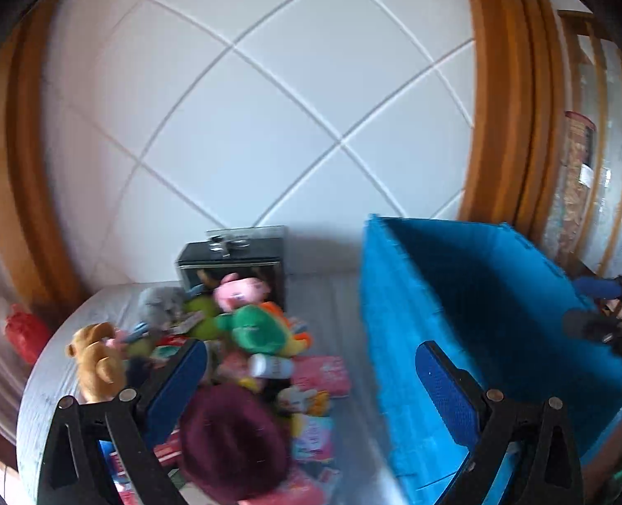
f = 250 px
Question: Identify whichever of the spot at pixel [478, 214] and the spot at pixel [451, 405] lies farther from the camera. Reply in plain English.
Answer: Probably the spot at pixel [478, 214].

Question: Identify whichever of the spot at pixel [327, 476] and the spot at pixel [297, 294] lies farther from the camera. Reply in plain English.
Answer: Probably the spot at pixel [297, 294].

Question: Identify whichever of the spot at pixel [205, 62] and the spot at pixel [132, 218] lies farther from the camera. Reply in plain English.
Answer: Probably the spot at pixel [132, 218].

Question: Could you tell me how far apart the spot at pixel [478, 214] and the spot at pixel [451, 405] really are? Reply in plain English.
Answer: About 86.2 cm apart.

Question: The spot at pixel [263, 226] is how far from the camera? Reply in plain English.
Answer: Approximately 78.5 cm.

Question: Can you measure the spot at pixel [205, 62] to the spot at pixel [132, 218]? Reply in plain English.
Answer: It's about 56.7 cm.

